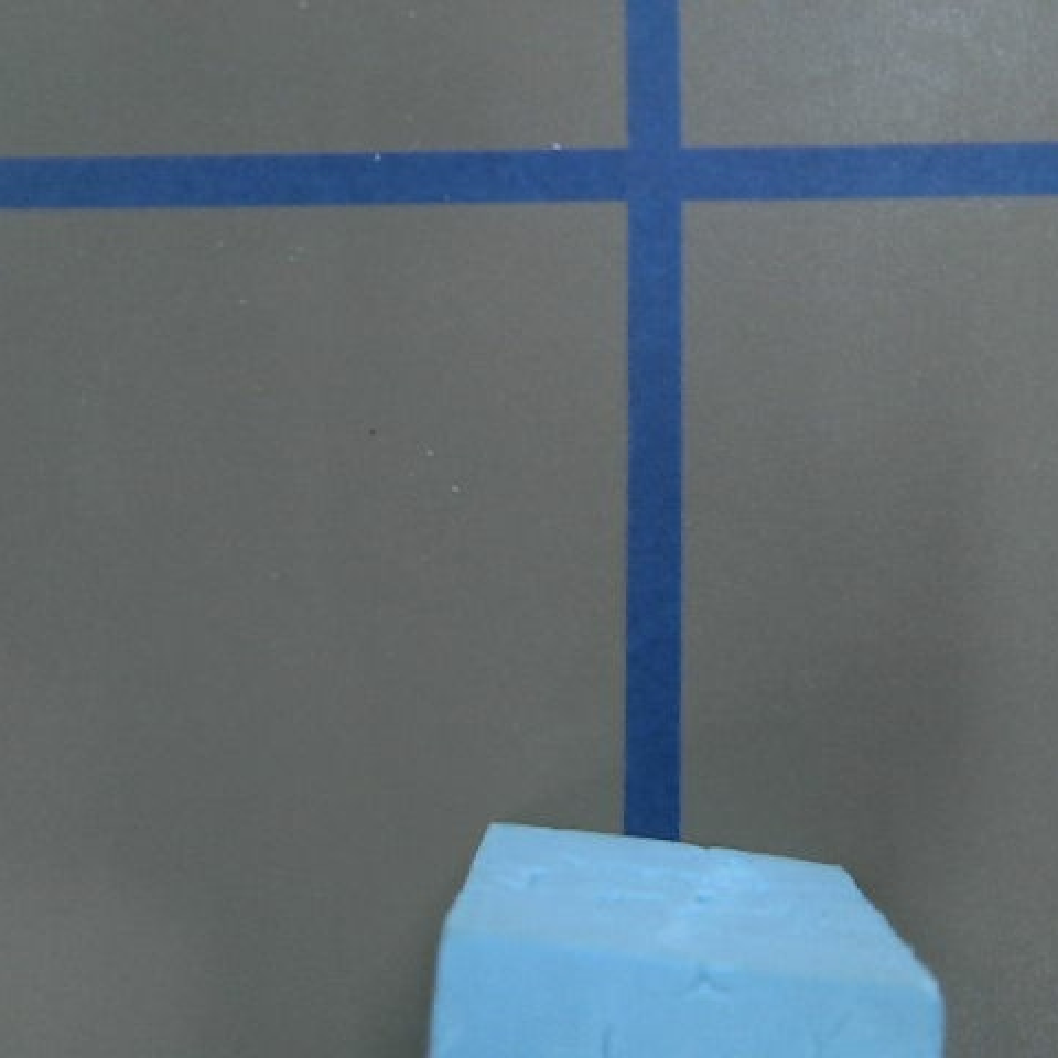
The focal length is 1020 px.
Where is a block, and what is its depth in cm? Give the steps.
Location: (589, 946)
Edge pixels: (441, 941), (900, 941)
Apparent size = 900 - 441 = 459 px
Actual size ≈ 5.8 cm
Distance = focal length × actual size / apparent size = 1020 × 5.8 / 459 = 12.9 cm
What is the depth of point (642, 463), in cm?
18.4
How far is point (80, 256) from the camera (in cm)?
19.2
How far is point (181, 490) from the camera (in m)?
0.188
